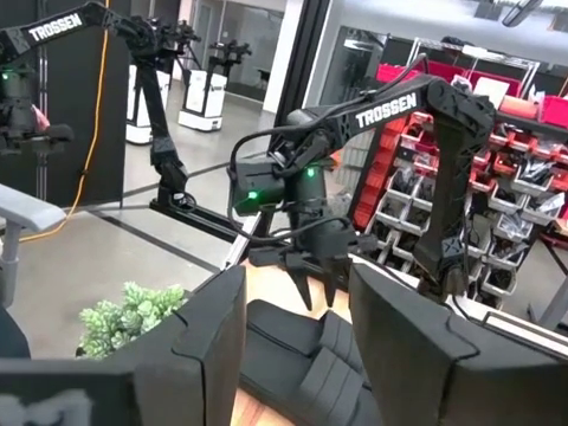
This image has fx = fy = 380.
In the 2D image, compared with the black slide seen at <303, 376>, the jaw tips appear higher.
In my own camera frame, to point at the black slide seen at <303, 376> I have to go down.
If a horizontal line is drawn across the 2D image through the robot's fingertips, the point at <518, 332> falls below it.
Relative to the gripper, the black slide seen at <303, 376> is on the right.
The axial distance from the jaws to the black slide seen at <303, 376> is 29.4 cm.
